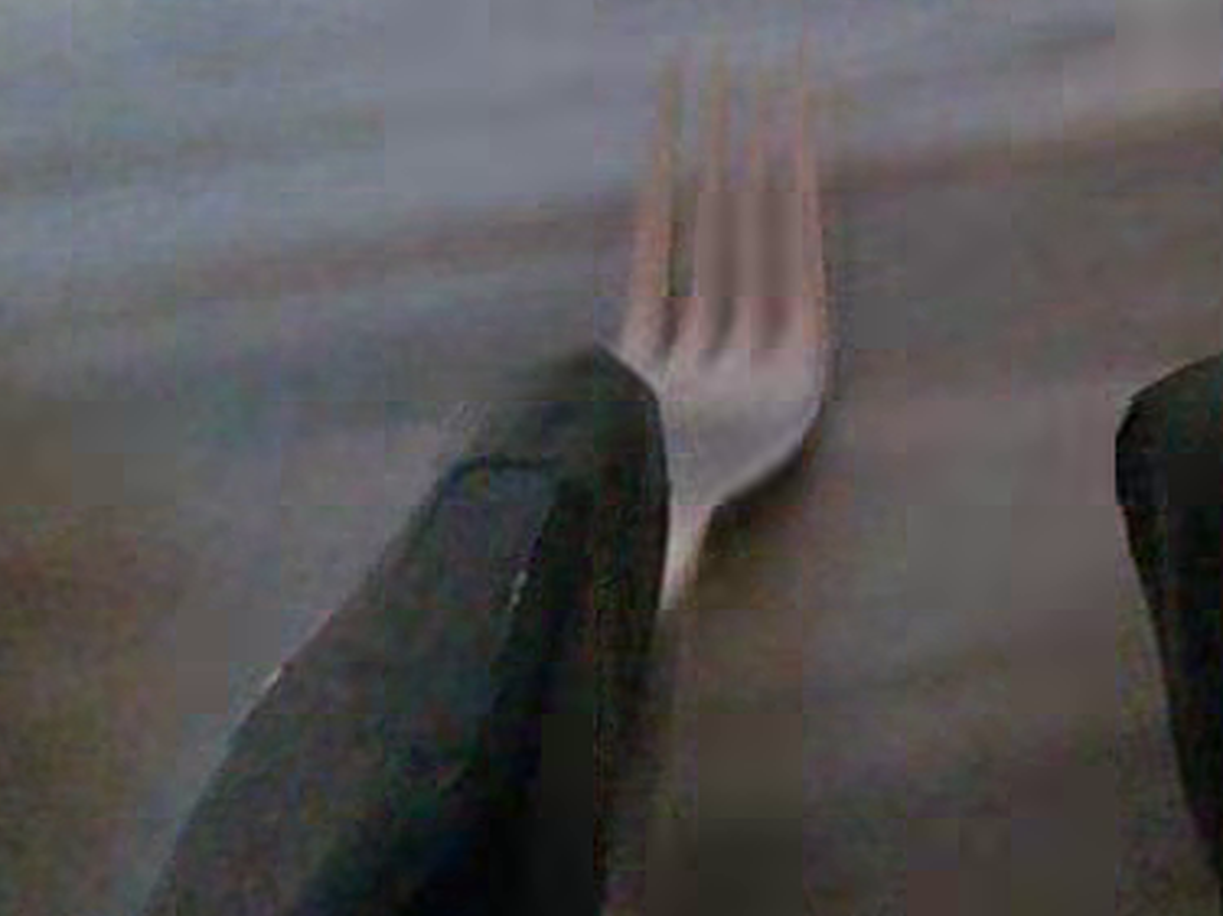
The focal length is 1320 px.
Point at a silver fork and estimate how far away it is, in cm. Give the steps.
Pixel: (725, 334)
Opposite edges: (620, 341), (825, 325)
Apparent size = √((825 − 620)² + (341 − 325)²) = 206 px
True size ≈ 2.3 cm
Distance = focal length × true size ÷ apparent size = 1320 × 2.3 ÷ 206 = 14.7 cm
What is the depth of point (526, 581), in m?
0.068
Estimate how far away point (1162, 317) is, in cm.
13.9
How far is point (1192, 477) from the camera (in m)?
0.087
